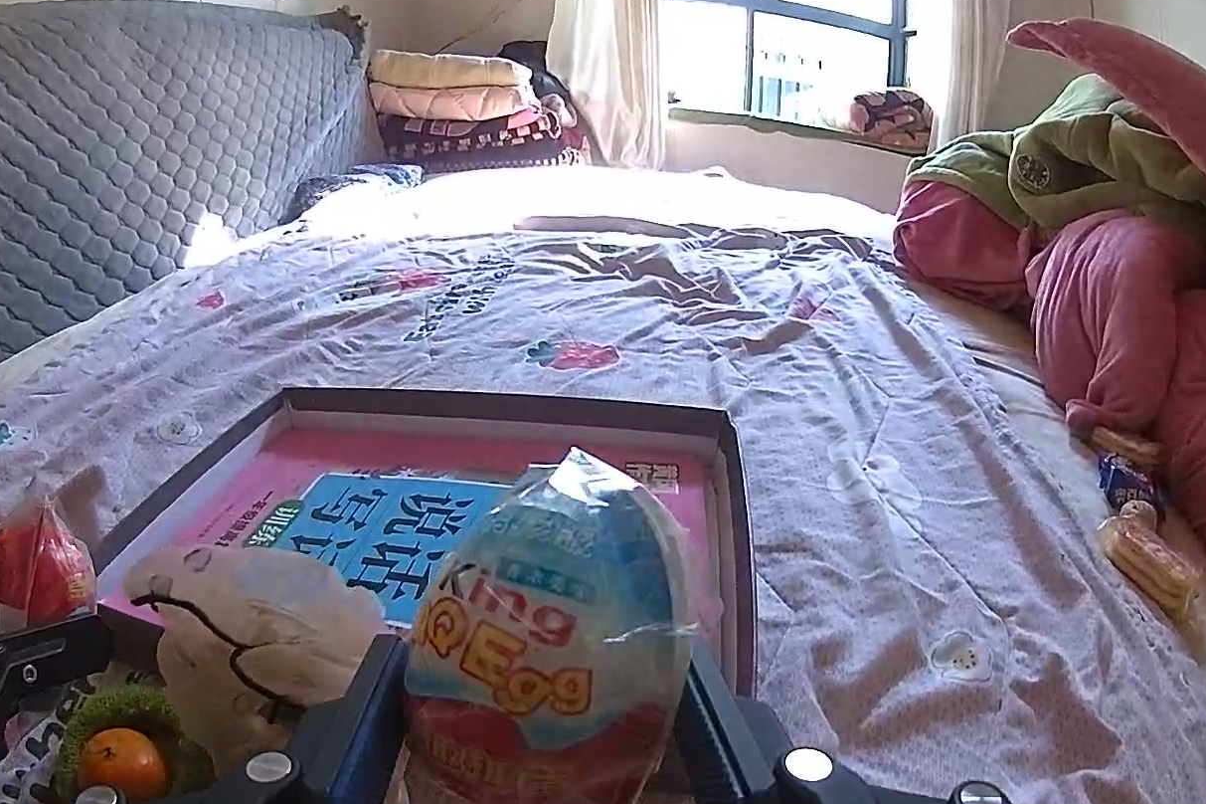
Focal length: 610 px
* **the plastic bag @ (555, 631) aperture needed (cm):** 4.5
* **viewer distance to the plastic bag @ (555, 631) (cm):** 9.0
